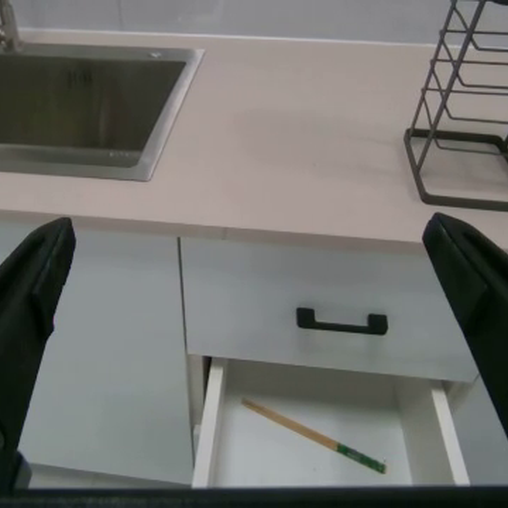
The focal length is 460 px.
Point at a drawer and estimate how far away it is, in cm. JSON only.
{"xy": [377, 411], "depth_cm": 74.2}
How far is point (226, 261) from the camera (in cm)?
49.1
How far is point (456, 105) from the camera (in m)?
0.681
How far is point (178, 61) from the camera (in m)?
0.787
